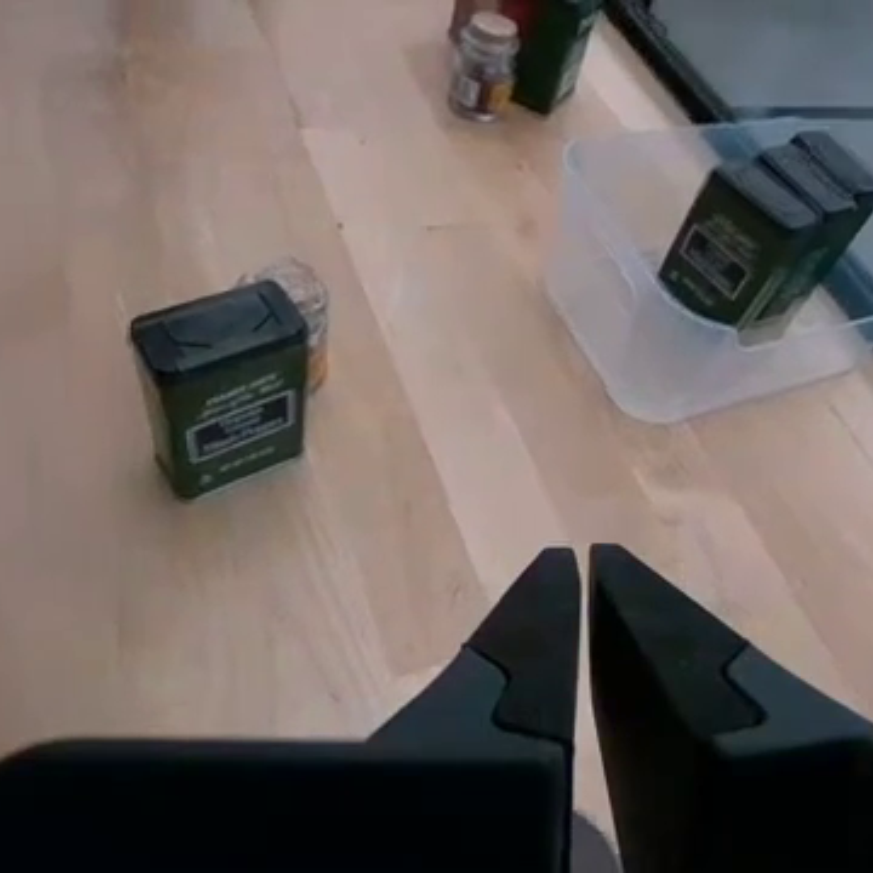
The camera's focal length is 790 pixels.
What's the actual width across the green tin near x=221, y=343?
Approximately 2.3 in

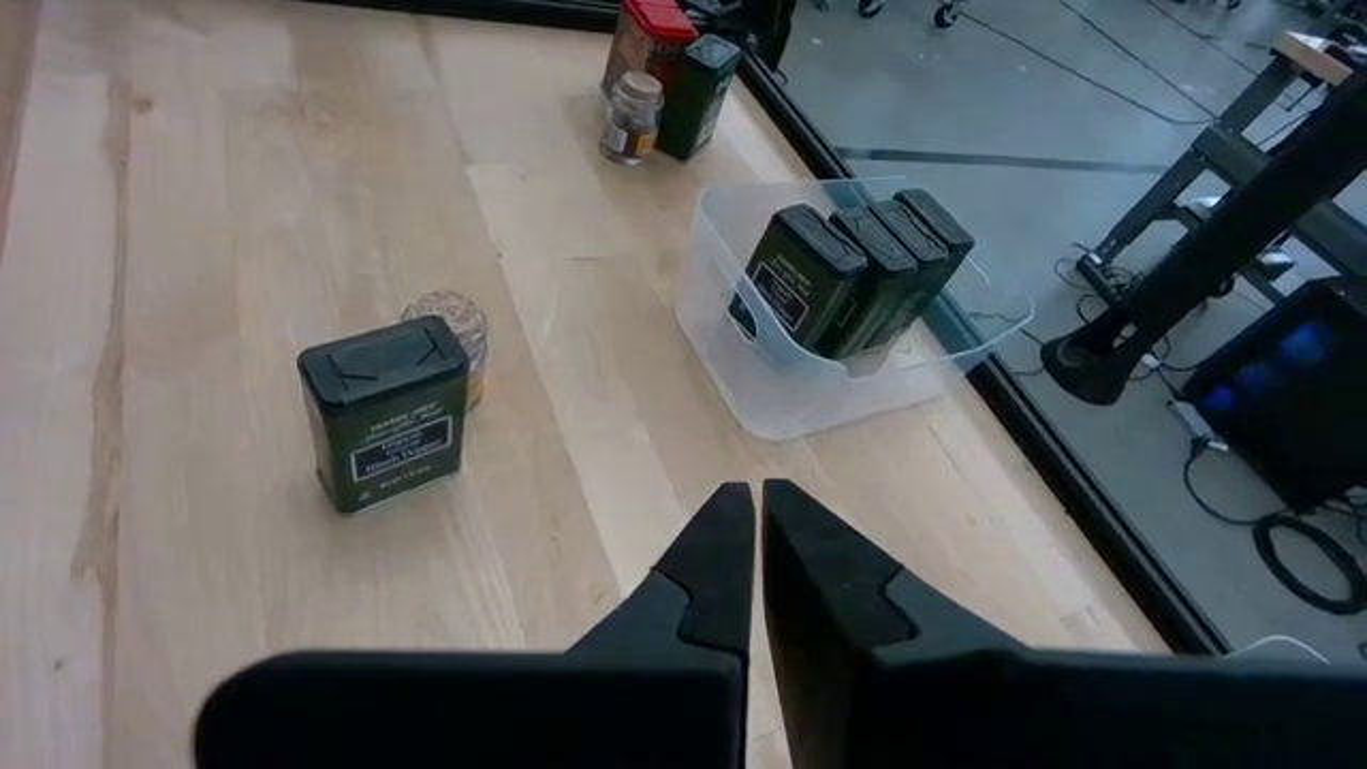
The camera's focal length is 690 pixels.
What's the actual width across the small jar near x=637, y=95?
Approximately 1.6 in

